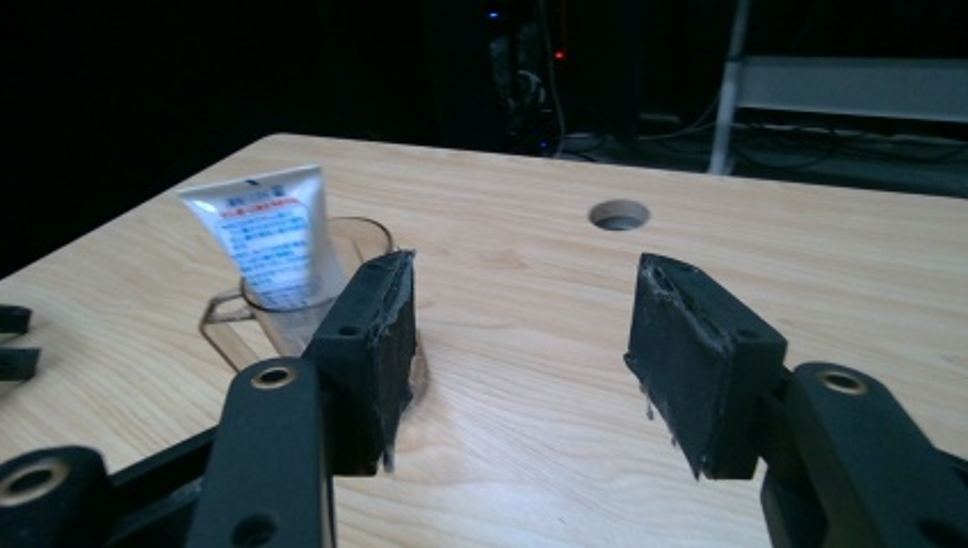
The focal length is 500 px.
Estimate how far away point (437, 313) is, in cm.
35.3
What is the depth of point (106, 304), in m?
0.435
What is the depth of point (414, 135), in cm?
158.0
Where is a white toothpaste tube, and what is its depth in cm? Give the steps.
Location: (261, 211)
Edges: (248, 179), (277, 308)
Size in the image = √((277 − 248)² + (308 − 179)²) = 132 px
Real size ≈ 5.7 cm
Distance = focal length × real size ÷ size in the image = 500 × 5.7 ÷ 132 = 21.6 cm
